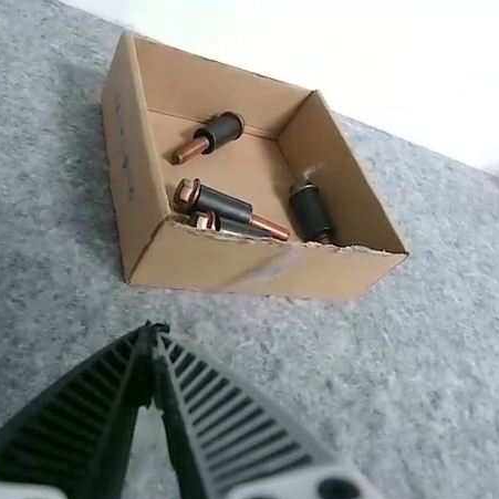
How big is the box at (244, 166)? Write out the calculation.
True size ≈ 15.4 cm
Edges: (108, 156), (365, 176)
Apparent size = √((365 − 108)² + (176 − 156)²) = 258 px
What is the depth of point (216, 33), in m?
0.415
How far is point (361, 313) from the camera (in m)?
0.305
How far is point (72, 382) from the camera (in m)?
0.105
